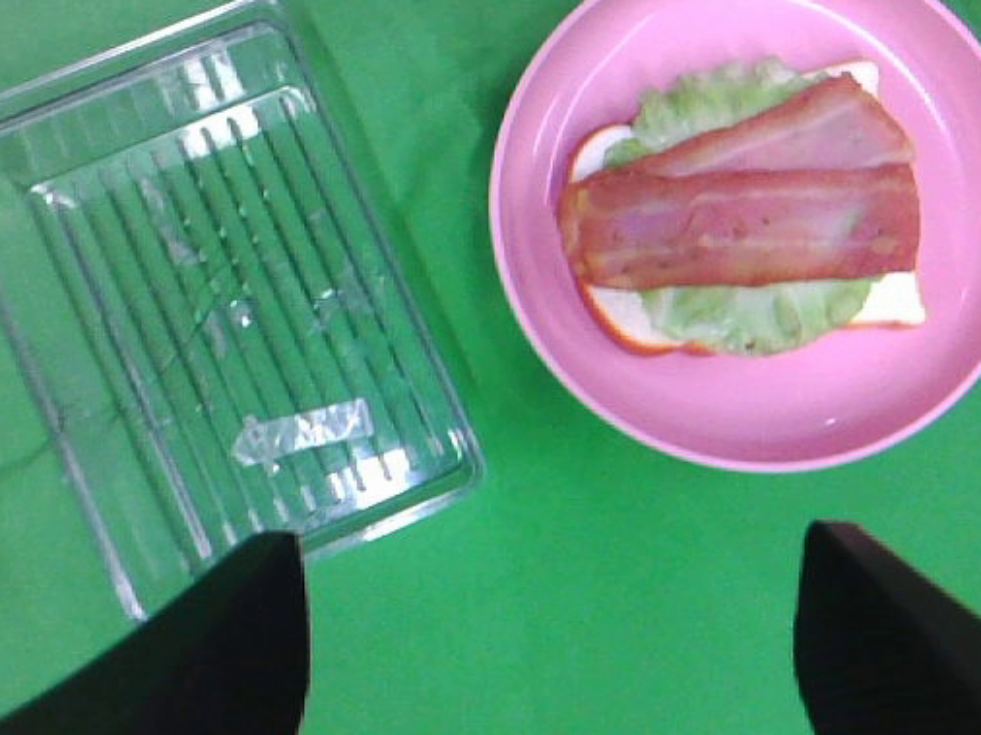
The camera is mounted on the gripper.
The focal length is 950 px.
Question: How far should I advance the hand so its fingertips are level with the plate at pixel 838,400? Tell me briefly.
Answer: Roughly 249 mm.

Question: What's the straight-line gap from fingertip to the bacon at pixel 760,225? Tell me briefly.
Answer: About 268 mm straight-line.

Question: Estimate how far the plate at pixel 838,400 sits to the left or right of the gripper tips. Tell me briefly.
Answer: From here, 120 mm to the right.

